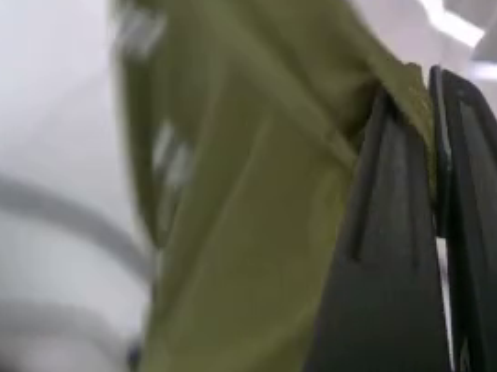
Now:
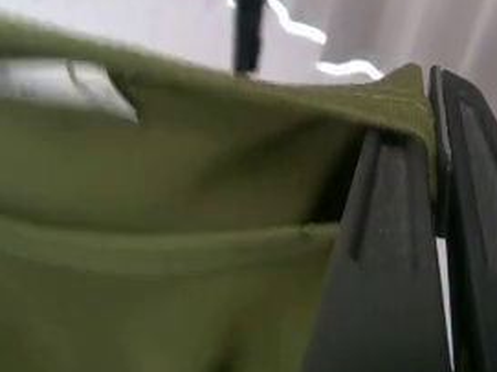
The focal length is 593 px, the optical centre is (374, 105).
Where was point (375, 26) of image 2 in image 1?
out of view
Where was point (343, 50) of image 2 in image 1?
out of view
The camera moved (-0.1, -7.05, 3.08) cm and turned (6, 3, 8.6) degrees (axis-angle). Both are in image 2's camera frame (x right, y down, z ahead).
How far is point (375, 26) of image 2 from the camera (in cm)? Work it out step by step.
Same point in image 1: out of view, so can't triangulate
Depth ≈ 161.0 cm
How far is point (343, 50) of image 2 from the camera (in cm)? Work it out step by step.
Same point in image 1: out of view, so can't triangulate
Depth ≈ 168.8 cm
